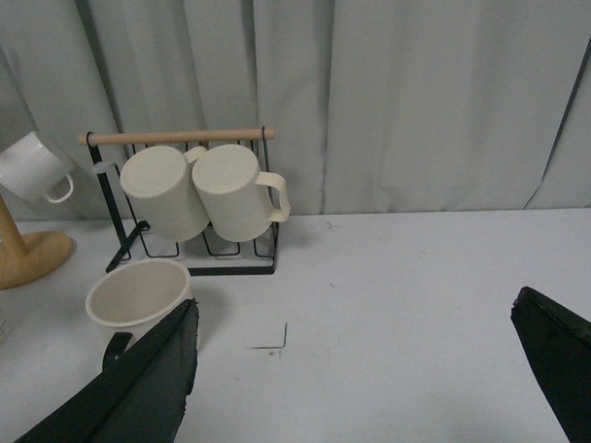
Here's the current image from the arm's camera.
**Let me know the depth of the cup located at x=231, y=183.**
Around 41.8 centimeters.

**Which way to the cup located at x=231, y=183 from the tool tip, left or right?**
Left, judging by the image.

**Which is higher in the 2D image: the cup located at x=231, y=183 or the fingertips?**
The cup located at x=231, y=183 is higher in the 2D image.

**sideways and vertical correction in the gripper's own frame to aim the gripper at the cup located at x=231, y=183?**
You'd move 9.2 centimeters to the left and 11.0 centimeters down.

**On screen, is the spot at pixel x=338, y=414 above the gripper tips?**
No.

